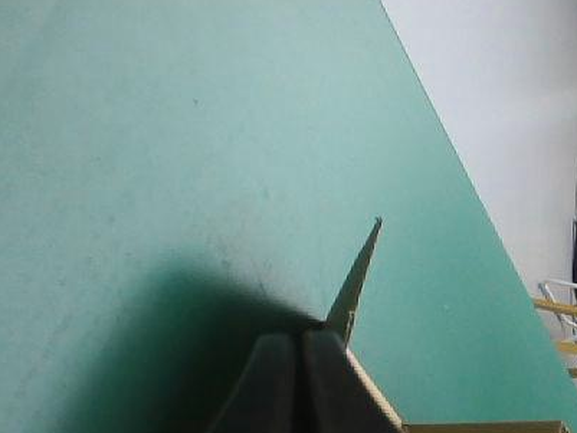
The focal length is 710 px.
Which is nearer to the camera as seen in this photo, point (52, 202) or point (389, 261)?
point (52, 202)

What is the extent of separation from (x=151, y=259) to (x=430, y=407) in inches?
11.74

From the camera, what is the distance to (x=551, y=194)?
3535 millimetres

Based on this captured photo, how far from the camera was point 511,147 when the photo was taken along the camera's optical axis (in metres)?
3.110

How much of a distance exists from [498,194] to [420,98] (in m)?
2.372

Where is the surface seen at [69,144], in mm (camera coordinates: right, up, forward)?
(-88, 29, 289)

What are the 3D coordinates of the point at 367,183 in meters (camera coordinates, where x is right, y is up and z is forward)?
(0.056, 0.024, 0.505)

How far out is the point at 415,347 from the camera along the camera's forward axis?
0.527m

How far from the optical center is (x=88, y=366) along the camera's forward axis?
28.0 centimetres

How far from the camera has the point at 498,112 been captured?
3029mm

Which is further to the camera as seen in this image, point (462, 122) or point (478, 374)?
point (462, 122)

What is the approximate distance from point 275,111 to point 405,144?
0.182m

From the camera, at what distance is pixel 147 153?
12.78 inches

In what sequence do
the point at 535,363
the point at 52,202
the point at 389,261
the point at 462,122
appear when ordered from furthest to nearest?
the point at 462,122 → the point at 535,363 → the point at 389,261 → the point at 52,202

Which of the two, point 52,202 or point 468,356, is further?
point 468,356

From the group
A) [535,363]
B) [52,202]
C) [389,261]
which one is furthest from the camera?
[535,363]

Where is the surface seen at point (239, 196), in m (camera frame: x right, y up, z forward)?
(-0.026, 0.011, 0.378)

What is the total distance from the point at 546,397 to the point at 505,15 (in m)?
2.905

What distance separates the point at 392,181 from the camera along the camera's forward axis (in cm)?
53.9

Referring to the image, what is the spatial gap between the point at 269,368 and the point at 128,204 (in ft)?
0.722

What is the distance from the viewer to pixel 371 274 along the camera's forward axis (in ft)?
1.603

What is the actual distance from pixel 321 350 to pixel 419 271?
454 mm

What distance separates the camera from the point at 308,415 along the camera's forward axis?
96 mm
